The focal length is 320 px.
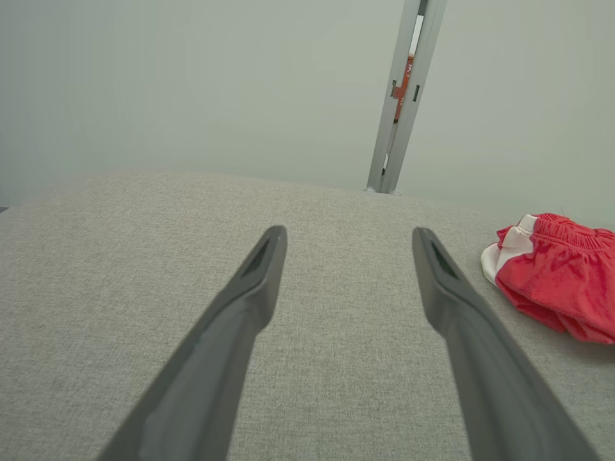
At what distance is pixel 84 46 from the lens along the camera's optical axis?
64.8 centimetres

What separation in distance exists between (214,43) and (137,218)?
47.0 centimetres

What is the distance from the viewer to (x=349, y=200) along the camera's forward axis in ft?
1.414

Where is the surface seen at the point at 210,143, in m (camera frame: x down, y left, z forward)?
(-0.205, 0.226, 0.747)

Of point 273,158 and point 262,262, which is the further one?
point 273,158

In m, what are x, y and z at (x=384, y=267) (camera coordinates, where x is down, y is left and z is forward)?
(0.036, -0.076, 0.302)

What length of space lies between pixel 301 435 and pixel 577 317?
218mm

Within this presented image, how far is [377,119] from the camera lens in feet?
2.300

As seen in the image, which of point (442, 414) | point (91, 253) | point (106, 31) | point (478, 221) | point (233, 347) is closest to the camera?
point (233, 347)

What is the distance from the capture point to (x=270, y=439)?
0.591ft

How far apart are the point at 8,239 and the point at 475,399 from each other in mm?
394

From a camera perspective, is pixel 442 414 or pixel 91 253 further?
pixel 91 253

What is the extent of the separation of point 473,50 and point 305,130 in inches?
15.65

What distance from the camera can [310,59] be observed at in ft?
2.110

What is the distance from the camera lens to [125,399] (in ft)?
0.630

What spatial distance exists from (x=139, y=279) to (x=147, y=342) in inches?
2.57

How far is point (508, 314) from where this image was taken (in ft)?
0.858

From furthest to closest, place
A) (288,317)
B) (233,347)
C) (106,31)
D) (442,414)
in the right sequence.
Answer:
(106,31) → (288,317) → (442,414) → (233,347)

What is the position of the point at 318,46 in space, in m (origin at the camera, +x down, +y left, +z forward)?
(-0.381, -0.022, 0.628)

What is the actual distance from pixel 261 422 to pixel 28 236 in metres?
0.286

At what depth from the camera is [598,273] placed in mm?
227

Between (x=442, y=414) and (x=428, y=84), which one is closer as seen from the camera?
(x=442, y=414)

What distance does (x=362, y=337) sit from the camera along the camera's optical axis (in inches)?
9.24
